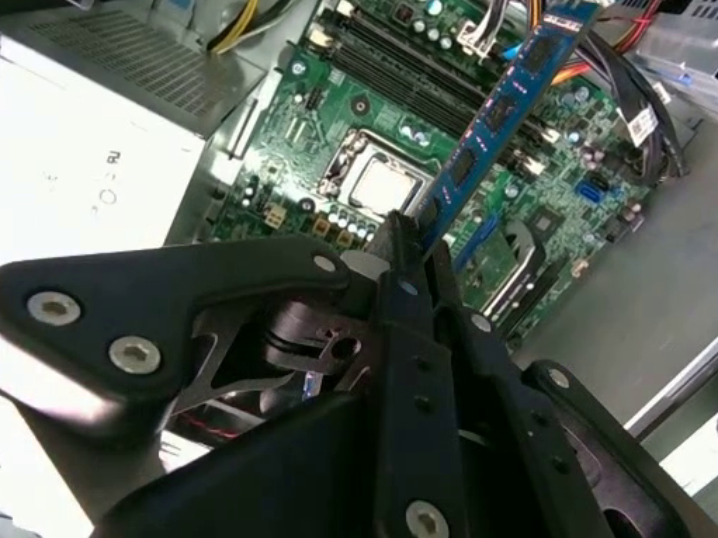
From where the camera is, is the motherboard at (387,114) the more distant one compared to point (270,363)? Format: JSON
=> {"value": true}
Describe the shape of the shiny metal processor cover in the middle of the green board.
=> roughly square
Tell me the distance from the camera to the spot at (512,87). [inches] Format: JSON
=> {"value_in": 5.9}
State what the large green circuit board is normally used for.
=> connecting a computer's components
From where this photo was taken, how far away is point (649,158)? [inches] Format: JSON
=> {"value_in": 11.6}
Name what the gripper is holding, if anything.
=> a blue RAM stick
